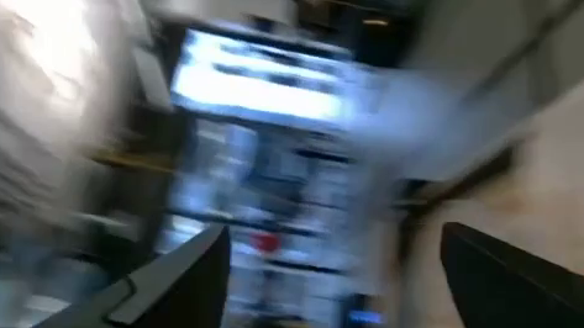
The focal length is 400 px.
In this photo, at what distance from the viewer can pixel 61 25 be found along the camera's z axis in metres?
2.986

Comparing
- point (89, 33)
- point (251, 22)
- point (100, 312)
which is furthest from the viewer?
point (251, 22)

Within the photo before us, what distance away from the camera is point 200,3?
3949mm

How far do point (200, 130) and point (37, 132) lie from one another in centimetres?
136.5

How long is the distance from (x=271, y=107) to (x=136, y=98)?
1.297 meters

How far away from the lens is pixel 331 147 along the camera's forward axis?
390.6 cm

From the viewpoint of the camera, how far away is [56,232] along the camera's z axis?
125.48 inches

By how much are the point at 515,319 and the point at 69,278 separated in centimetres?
381.0

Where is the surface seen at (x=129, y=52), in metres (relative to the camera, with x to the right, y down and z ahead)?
(-1.517, -1.041, 3.839)

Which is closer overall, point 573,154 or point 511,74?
point 573,154

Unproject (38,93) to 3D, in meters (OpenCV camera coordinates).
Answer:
(-1.768, -0.495, 2.881)

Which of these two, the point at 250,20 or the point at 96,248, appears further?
the point at 250,20

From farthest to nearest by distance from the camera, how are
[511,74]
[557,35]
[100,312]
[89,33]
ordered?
1. [89,33]
2. [511,74]
3. [557,35]
4. [100,312]

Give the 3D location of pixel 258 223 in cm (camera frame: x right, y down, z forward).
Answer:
(-29.3, 53.4, 358.7)

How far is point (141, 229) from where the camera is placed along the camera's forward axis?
3539mm

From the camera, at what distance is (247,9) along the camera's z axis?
3942 mm

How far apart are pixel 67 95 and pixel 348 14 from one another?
87.80 inches

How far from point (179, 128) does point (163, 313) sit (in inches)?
156.76

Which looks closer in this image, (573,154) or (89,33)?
(573,154)

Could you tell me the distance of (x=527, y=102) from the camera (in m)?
1.452

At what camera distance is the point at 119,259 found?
3443mm

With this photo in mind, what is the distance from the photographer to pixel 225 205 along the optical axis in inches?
143.75

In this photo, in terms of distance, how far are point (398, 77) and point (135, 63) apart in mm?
2535
